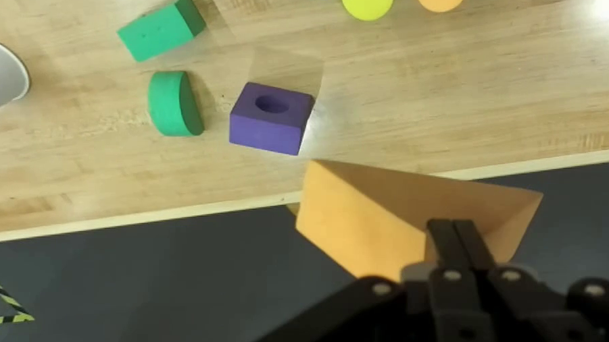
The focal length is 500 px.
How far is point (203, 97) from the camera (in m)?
0.587
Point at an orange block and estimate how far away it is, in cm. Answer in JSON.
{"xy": [368, 208], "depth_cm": 19.5}
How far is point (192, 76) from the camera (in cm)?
57.1
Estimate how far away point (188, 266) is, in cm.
221.5
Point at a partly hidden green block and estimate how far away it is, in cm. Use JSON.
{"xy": [164, 29], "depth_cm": 50.0}
